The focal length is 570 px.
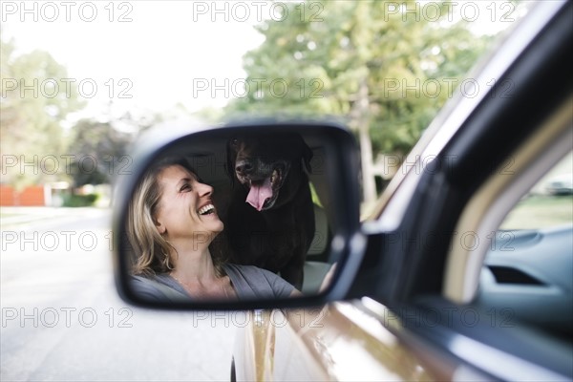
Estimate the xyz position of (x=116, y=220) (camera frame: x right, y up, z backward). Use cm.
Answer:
(-37, -6, -125)

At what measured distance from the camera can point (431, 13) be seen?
21.3 metres

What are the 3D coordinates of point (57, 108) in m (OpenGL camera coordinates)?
(-15.66, 5.66, -39.25)

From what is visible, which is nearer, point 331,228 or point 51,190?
point 331,228

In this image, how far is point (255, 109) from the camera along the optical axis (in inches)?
1109

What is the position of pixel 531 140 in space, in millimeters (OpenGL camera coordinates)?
(418, 86, -979)

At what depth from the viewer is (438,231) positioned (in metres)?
1.30

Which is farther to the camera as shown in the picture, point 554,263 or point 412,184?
point 554,263

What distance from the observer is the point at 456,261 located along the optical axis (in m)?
1.30

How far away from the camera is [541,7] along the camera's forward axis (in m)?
0.86

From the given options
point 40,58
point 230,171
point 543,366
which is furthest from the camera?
point 40,58

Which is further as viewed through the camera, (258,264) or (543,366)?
(258,264)

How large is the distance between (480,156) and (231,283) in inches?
23.1

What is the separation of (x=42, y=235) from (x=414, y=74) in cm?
1472

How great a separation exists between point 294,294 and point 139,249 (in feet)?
1.18

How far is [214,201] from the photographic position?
1.20m

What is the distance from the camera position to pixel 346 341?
143cm

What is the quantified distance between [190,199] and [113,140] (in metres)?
57.4

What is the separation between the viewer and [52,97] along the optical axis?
3584cm

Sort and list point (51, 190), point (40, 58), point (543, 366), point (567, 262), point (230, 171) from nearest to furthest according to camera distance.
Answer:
point (543, 366), point (230, 171), point (567, 262), point (40, 58), point (51, 190)

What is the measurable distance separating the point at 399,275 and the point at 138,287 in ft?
2.00

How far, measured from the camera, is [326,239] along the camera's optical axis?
1.36 meters

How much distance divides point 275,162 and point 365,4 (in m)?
22.4
